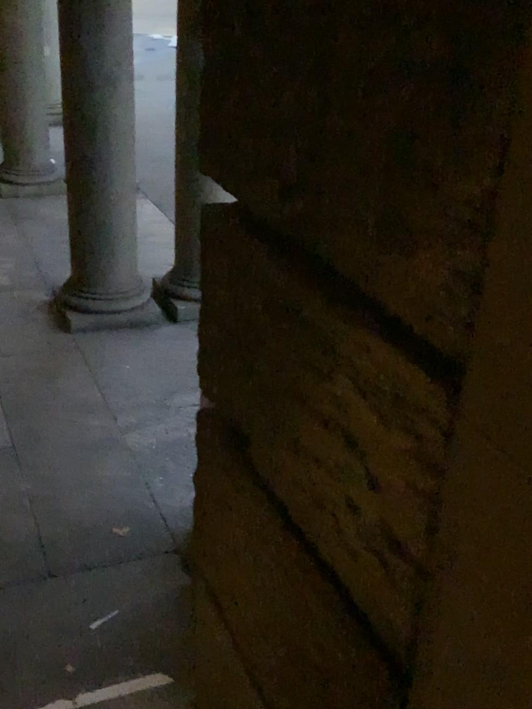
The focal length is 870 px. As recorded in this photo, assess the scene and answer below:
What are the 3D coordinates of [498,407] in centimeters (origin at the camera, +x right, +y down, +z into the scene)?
(24, 6, 91)

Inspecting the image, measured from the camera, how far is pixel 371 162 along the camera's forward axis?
117 centimetres

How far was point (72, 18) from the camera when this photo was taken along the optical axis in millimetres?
4783

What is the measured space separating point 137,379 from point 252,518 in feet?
9.92

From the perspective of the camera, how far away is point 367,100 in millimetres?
1159

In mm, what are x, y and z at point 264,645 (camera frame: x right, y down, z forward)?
(-2, 609, 1803)

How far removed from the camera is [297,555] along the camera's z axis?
158 centimetres

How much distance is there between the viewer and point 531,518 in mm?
881

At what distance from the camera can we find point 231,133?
160cm

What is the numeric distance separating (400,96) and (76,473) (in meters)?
3.11

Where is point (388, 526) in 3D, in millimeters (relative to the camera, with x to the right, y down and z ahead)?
(176, 249, 1251)

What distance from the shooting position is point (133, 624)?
3027 mm

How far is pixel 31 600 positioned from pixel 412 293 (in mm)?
2490

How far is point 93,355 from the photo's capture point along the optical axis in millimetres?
4957

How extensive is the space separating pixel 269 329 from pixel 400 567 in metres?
0.54

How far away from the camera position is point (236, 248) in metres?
1.71

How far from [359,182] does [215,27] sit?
59 cm
